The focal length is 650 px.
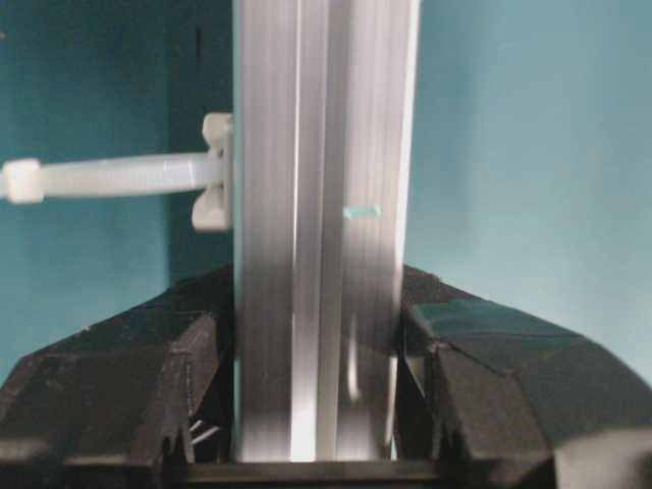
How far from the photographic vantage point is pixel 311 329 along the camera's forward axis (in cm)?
11.4

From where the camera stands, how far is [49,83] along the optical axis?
0.167 metres

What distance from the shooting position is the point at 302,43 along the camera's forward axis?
10.5 centimetres

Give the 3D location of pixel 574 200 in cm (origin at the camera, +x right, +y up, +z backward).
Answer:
(7.0, 1.1, -17.5)

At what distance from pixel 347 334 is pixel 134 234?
0.086 metres

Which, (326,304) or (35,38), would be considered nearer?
(326,304)

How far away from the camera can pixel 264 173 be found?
108 mm

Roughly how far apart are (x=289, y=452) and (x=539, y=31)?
11.8cm

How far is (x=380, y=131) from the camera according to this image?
0.354 ft

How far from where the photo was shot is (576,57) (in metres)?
0.164

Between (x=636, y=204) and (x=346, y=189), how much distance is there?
104 mm

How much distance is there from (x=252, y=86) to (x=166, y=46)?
6.9 centimetres

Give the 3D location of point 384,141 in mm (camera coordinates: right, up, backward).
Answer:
(12, 17, -108)

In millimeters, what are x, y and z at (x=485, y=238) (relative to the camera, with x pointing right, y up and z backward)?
(47, 0, -179)

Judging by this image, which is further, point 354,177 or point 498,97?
point 498,97

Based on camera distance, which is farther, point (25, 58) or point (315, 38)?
point (25, 58)

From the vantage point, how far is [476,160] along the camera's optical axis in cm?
17.3

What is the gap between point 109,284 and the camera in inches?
7.13

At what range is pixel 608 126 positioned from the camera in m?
0.168

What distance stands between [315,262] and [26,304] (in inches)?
4.28

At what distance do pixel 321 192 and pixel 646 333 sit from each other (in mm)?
124
